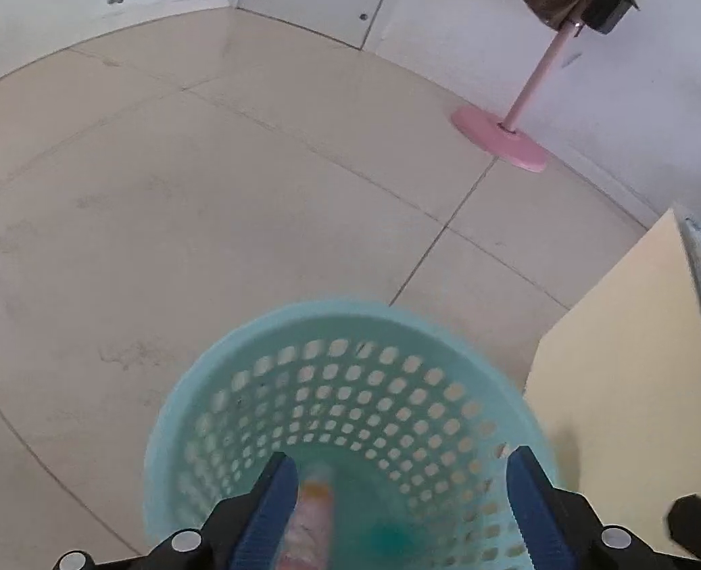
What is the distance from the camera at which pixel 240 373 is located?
0.901 ft

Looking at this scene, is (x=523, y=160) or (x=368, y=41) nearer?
(x=523, y=160)

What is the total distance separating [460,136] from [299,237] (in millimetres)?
765

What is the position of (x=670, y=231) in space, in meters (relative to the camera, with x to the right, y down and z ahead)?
(0.320, -0.070, 0.333)

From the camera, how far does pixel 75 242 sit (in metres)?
0.586

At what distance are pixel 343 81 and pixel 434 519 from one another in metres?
1.293

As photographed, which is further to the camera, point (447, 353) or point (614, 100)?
point (614, 100)

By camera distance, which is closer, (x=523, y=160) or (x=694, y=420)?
(x=694, y=420)

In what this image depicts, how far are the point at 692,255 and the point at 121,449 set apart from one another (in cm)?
63.5

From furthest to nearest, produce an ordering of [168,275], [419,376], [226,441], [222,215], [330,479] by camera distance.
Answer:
1. [222,215]
2. [168,275]
3. [330,479]
4. [419,376]
5. [226,441]

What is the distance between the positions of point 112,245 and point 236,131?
43.0 cm

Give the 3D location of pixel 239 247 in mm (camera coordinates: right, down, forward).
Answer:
(-182, -64, 668)

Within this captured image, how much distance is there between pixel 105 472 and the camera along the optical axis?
388 millimetres

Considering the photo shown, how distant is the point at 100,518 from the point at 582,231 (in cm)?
128.0

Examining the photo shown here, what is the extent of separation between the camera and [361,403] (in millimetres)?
361

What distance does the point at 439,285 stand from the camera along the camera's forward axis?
0.739 metres

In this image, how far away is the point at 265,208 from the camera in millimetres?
749

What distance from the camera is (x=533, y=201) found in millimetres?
1087

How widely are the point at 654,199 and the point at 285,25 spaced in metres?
1.712

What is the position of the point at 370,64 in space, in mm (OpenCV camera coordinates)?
(51, -863, 1465)

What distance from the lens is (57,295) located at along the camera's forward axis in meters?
0.516

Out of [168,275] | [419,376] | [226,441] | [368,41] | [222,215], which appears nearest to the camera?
[226,441]

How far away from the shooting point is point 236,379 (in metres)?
0.274
